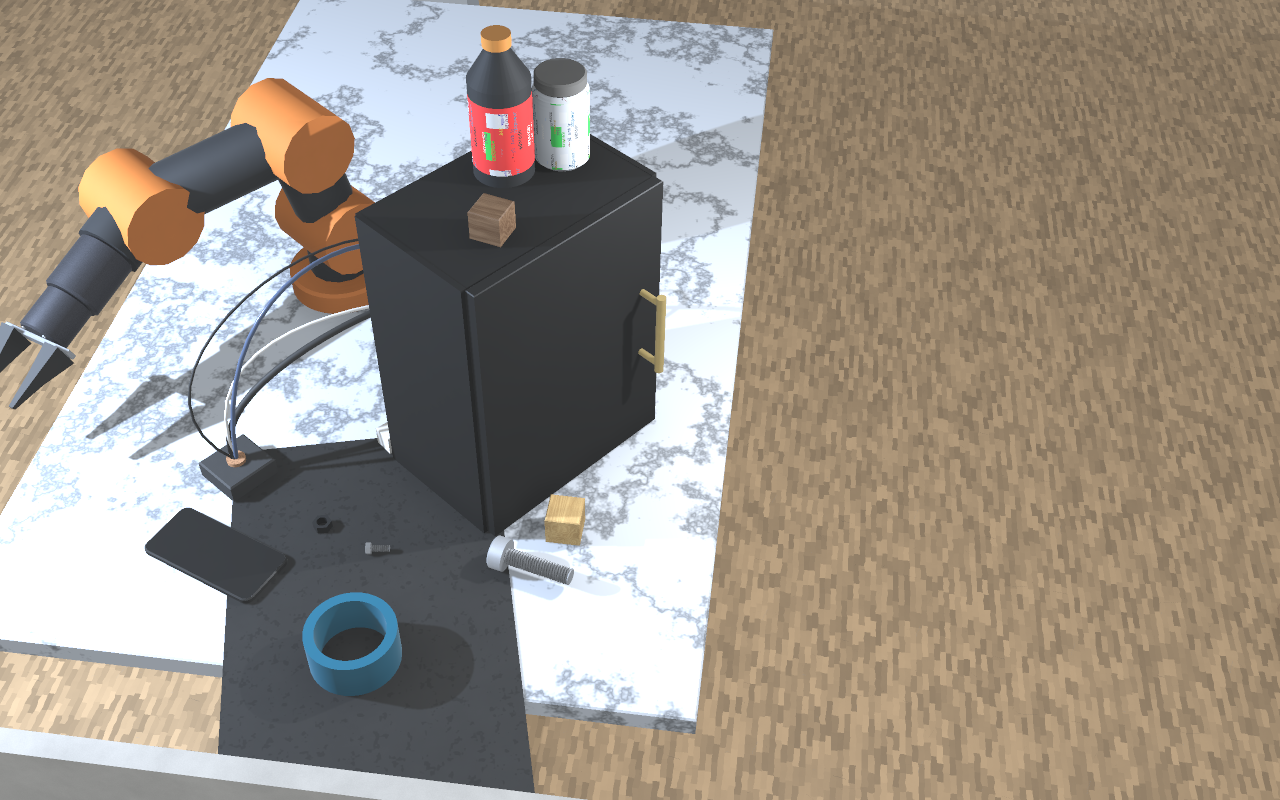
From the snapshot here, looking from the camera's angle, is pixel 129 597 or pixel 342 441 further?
pixel 342 441

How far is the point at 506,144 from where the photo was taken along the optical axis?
1.442m

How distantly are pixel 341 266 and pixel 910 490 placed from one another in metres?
1.247

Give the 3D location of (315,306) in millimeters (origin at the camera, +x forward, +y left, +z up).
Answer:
(1882, 435, 125)

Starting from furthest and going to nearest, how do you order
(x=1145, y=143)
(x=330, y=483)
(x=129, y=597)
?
(x=1145, y=143) > (x=330, y=483) > (x=129, y=597)

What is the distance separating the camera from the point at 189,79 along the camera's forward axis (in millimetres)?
3557

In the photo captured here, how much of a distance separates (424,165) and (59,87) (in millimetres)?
1845

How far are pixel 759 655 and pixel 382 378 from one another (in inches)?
39.93

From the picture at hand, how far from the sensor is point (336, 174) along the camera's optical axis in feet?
5.712

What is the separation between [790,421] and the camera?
9.019ft

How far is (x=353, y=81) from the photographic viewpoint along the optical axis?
228.6 cm

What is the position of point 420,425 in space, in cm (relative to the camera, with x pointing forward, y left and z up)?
(159.6, 25.0, -2.9)

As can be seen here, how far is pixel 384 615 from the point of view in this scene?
4.867 feet

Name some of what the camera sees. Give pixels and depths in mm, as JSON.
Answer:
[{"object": "bolt", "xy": [524, 561], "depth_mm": 1565}]

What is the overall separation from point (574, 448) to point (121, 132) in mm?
2217

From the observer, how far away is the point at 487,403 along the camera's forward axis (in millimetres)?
1468

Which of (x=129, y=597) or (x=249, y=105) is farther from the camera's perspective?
(x=249, y=105)

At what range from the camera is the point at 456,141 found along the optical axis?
2173 mm
